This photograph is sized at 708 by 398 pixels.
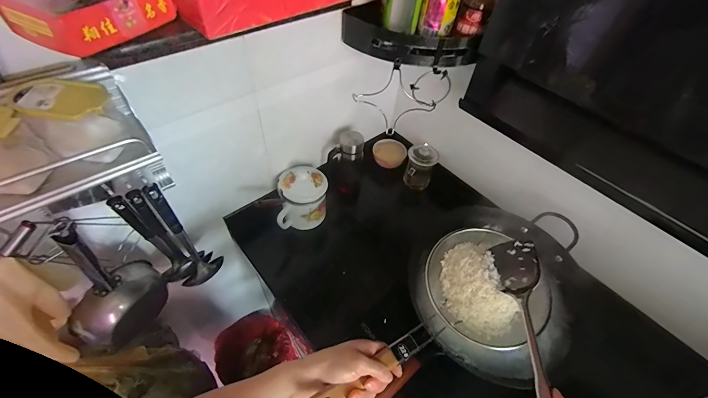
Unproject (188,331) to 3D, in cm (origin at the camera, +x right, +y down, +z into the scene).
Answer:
(-59.0, 47.0, 112.9)

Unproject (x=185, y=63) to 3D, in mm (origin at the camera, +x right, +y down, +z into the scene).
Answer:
(-273, -218, 512)

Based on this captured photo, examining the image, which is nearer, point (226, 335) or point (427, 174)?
point (427, 174)

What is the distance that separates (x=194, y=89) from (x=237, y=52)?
97 mm

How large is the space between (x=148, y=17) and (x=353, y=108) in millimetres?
553

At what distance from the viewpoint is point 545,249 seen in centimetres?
70.9

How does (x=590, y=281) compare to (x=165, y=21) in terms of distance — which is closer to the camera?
(x=165, y=21)

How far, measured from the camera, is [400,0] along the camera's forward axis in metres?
0.583

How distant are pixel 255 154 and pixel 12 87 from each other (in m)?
0.418

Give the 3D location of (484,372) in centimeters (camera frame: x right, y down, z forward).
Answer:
(23.7, 31.5, 57.7)

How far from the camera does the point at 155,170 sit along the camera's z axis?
18.74 inches

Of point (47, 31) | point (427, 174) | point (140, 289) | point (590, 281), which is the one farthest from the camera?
point (427, 174)

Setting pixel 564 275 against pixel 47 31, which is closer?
pixel 47 31

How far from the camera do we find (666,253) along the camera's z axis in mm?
836

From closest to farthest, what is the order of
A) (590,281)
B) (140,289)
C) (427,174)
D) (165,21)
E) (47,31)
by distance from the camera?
(47,31) → (165,21) → (140,289) → (590,281) → (427,174)

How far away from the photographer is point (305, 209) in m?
0.816

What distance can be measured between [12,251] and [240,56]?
0.425 meters

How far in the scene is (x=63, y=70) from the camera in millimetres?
411

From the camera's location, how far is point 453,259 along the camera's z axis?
2.011 feet

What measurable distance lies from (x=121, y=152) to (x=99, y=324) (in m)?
0.316

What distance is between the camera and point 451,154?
1.019 m

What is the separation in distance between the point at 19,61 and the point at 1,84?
5.4 cm

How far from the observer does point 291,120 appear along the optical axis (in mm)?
758
